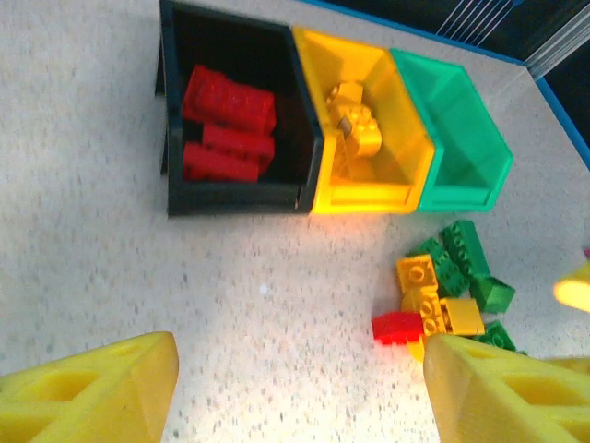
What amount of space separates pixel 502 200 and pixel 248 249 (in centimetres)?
37.7

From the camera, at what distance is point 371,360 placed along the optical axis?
307mm

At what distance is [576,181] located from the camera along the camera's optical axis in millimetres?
600

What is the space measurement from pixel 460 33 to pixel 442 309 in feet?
1.93

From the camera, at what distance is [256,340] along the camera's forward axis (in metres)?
0.28

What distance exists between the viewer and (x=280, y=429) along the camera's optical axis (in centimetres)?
25.5

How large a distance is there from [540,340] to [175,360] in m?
0.44

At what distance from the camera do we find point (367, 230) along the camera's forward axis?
371mm

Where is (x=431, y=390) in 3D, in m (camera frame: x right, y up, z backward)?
(0.034, -0.042, -0.089)

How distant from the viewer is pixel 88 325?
239mm

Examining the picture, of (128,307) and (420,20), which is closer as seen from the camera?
(128,307)

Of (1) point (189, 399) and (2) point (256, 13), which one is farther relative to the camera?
(2) point (256, 13)

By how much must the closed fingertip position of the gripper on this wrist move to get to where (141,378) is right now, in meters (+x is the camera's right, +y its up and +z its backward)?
(-0.033, 0.001, 0.019)

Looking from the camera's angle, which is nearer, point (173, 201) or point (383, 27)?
point (173, 201)

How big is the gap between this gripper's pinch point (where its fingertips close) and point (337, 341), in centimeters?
22.4

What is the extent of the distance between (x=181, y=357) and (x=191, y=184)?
12.4 centimetres

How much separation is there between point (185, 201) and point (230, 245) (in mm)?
58

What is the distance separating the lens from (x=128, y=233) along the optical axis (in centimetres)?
27.6

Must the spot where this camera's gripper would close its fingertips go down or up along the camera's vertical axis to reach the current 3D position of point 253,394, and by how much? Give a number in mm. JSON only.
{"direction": "down", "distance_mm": 92}

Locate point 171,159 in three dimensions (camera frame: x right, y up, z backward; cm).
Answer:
(-8.6, 4.3, -24.8)

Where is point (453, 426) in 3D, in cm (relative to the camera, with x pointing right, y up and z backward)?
(3.4, -4.5, -7.7)

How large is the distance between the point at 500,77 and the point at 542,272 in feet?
1.32

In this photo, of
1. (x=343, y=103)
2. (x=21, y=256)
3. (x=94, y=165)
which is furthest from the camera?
(x=343, y=103)

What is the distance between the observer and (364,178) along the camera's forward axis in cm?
39.9

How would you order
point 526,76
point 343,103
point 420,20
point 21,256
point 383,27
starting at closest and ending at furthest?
point 21,256 < point 343,103 < point 383,27 < point 420,20 < point 526,76

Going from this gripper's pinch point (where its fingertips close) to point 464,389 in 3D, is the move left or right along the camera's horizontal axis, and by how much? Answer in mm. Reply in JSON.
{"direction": "right", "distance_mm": 33}

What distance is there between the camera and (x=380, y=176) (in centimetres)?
39.9
